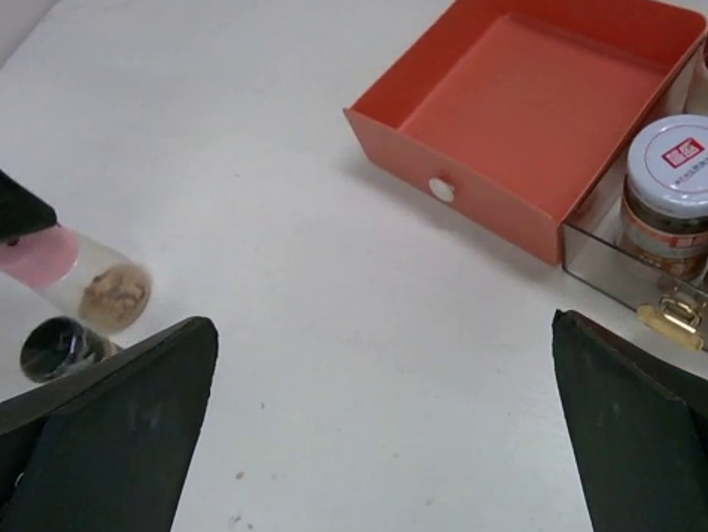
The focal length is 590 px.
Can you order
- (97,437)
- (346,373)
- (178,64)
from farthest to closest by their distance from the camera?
(178,64), (346,373), (97,437)

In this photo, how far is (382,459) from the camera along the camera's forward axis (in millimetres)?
375

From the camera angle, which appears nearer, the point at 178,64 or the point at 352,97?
the point at 352,97

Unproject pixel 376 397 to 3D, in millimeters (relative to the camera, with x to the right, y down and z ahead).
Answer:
(15, 87, 395)

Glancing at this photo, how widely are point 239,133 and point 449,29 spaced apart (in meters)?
0.211

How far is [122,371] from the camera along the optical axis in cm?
10.8

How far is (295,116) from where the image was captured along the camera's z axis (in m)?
0.535

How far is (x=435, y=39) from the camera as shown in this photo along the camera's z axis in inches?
18.26

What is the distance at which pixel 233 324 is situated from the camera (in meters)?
0.456

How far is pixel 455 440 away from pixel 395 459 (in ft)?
0.130

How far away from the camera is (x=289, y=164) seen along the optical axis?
51.1 cm

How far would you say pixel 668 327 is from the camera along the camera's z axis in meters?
0.321

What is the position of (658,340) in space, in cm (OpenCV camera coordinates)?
(19.0, 4.7, 35.4)

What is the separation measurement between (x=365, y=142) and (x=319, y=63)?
14.8 cm

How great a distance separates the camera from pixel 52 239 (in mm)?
414

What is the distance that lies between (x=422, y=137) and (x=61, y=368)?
304mm

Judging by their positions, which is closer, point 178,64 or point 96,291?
point 96,291
